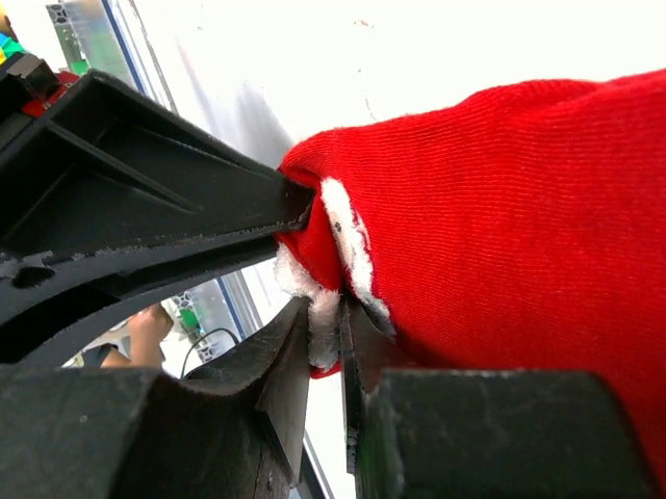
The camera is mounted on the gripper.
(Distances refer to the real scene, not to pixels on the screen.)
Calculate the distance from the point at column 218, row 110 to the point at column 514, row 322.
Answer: 18.1 centimeters.
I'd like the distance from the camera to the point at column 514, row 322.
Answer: 7.9 centimeters.
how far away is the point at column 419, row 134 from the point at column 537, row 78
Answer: 2.5 centimeters.
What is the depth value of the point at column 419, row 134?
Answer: 8.4 centimeters.
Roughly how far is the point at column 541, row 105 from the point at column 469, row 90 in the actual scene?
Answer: 1.6 centimeters.
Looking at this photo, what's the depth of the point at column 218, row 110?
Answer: 20.7 centimeters.
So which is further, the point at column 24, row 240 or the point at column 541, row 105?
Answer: The point at column 24, row 240.
